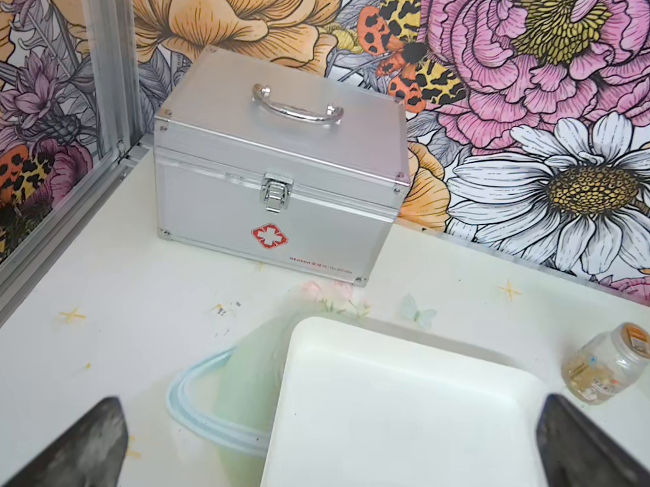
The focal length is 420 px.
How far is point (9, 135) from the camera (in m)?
0.429
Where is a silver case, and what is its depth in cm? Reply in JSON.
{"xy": [231, 148], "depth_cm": 40.2}
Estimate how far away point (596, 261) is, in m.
0.611
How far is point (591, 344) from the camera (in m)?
0.460
